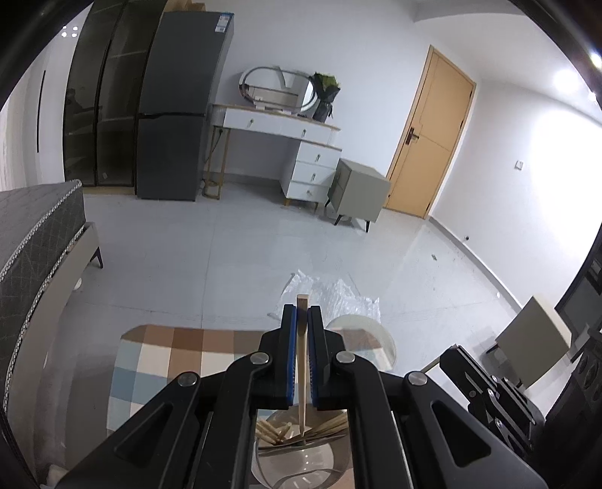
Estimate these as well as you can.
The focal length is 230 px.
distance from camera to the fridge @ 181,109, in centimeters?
Maybe 111.5cm.

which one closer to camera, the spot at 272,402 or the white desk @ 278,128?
It's the spot at 272,402.

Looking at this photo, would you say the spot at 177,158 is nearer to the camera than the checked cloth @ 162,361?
No.

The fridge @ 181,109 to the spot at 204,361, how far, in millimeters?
Straight line: 1473mm.

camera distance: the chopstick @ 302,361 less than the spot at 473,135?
Yes.

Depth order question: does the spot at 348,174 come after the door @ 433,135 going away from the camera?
No.

